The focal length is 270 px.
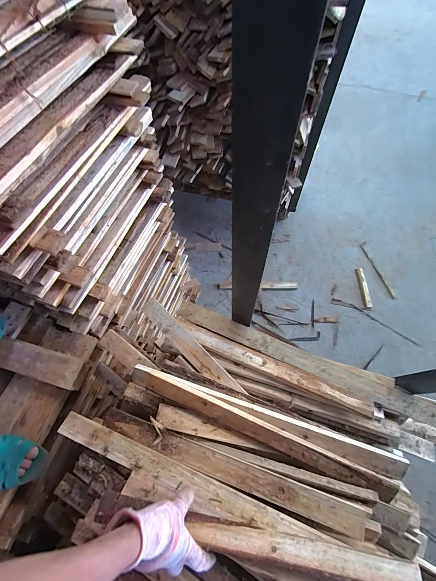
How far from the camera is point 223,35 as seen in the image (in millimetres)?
991

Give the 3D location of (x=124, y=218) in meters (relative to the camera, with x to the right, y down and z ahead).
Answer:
(-0.256, -0.197, 0.738)

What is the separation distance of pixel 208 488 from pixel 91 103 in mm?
718

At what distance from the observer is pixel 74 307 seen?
2.051 ft

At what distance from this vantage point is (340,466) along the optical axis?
1.644 ft

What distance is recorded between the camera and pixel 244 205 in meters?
0.278

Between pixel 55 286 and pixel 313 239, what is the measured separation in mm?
1633

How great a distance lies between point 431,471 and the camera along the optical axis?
1270mm

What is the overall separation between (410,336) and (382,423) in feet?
4.187

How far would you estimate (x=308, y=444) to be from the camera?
1.679ft

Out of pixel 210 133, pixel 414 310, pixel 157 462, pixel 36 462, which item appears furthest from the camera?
pixel 414 310

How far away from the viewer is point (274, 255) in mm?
1832

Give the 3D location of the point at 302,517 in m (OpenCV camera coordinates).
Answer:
(0.140, 0.376, 0.447)

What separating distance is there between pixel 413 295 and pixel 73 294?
1.883m

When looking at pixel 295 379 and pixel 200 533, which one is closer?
pixel 200 533

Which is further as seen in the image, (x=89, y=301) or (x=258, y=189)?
(x=89, y=301)

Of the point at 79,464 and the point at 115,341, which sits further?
the point at 115,341

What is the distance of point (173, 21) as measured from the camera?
1024mm

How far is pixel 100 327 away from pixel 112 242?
24.9cm

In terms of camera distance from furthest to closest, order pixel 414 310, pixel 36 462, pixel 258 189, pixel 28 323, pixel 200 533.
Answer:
pixel 414 310
pixel 28 323
pixel 36 462
pixel 200 533
pixel 258 189

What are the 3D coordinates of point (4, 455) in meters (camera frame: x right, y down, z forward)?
(-0.447, 0.345, 0.563)

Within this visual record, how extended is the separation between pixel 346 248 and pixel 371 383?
1.434 meters

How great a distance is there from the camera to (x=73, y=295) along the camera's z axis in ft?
2.042
